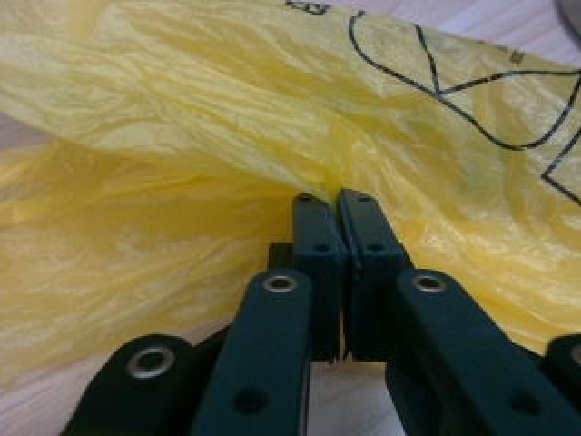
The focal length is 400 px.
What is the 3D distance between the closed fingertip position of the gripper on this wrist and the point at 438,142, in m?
0.042

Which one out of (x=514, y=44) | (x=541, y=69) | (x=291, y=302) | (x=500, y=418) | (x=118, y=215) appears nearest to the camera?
(x=500, y=418)

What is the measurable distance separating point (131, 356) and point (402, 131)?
0.309ft

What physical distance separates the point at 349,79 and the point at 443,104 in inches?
1.29

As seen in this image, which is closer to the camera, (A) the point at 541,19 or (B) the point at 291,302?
(B) the point at 291,302

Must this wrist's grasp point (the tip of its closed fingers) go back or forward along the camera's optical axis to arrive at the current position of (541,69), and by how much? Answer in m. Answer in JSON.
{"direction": "forward", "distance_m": 0.023}

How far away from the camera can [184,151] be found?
98 mm

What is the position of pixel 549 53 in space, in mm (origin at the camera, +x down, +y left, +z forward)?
(-73, -115, 170)

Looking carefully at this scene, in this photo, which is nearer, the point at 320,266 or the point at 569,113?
the point at 320,266

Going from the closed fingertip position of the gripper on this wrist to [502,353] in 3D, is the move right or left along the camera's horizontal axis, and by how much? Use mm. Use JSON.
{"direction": "right", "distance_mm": 18}

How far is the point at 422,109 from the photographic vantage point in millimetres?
122

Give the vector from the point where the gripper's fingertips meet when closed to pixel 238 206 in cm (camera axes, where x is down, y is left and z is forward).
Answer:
(-0.5, 2.8, 0.1)

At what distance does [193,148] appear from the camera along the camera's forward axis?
0.098 meters

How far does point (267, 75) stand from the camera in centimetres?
12.0

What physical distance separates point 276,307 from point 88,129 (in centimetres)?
6.8

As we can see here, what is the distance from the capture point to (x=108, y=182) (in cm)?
11.4

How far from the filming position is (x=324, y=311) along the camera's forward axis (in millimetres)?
82

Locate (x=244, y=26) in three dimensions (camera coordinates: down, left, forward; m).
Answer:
(-0.054, 0.013, 0.111)

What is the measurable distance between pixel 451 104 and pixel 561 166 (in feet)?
0.128

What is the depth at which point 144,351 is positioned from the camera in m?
0.062

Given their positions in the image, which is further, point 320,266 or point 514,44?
point 514,44

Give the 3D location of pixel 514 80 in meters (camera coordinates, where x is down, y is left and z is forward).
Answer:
(-0.048, -0.078, 0.134)

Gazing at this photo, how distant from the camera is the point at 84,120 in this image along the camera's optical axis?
0.327ft

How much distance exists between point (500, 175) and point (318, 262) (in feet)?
0.240

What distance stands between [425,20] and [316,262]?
15.4 centimetres

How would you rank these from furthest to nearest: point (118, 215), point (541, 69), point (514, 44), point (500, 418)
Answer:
point (514, 44) > point (541, 69) > point (118, 215) > point (500, 418)

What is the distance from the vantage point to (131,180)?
4.49 inches
